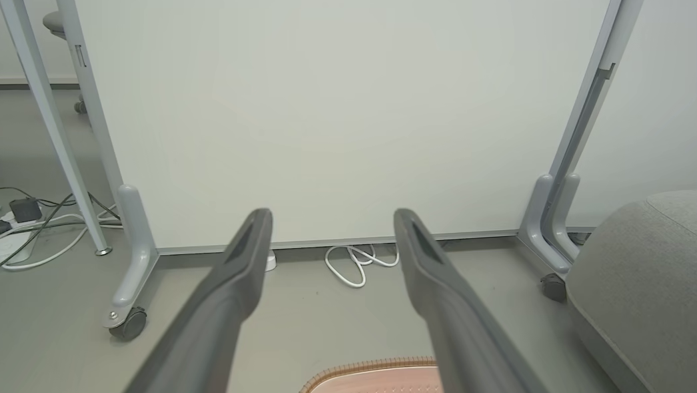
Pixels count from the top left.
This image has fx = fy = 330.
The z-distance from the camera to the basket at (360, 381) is 45.0cm.
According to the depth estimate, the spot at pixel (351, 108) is 64.7cm from the camera.
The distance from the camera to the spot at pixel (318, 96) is 62.6cm.
